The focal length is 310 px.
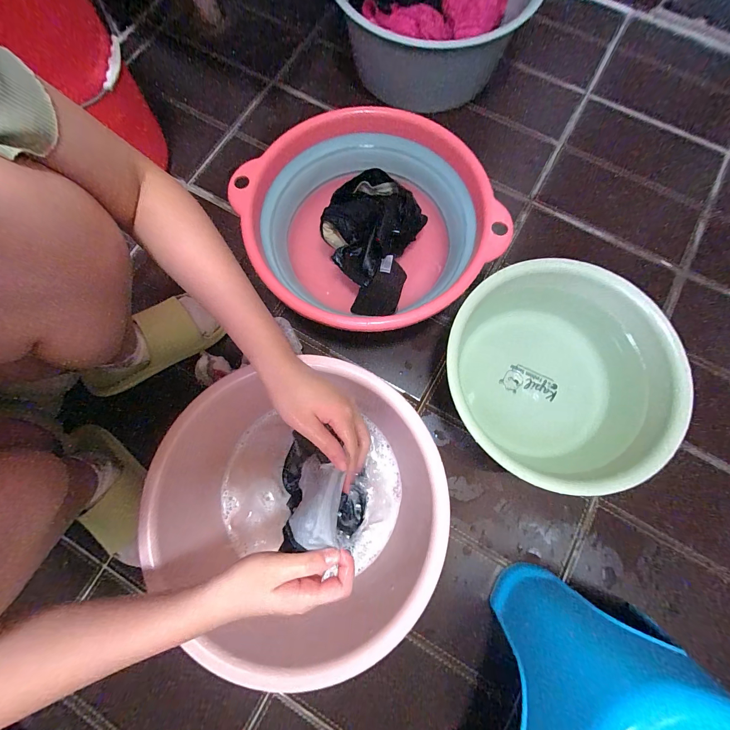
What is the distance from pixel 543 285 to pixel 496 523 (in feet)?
1.22

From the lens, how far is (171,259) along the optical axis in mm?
285

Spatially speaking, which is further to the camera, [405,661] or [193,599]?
[405,661]

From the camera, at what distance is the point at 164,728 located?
45.3 cm

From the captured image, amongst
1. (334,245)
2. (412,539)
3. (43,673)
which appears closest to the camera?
(43,673)

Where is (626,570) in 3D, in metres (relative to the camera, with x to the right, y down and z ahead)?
(0.399, 0.314, 0.476)

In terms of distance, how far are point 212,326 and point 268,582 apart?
40.8cm

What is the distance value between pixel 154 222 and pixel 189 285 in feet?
0.19

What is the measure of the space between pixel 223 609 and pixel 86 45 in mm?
713

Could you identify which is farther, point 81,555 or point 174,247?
point 81,555

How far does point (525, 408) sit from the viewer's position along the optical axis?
0.49 meters

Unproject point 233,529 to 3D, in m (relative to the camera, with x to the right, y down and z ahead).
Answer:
(-0.195, 0.243, 0.461)

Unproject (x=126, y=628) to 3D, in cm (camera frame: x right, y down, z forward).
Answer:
(-18.5, 20.5, 24.3)

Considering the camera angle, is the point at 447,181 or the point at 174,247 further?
the point at 447,181

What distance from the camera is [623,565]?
0.48m

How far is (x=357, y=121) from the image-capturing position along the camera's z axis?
50.4 cm

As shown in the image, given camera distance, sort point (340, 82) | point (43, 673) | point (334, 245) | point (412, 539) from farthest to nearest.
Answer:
point (340, 82)
point (334, 245)
point (412, 539)
point (43, 673)

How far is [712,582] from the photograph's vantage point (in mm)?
459

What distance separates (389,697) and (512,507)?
316 mm

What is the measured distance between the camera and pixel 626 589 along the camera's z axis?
469mm

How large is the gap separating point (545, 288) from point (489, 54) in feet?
1.47

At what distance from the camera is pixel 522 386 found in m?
0.50

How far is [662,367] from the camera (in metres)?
0.43
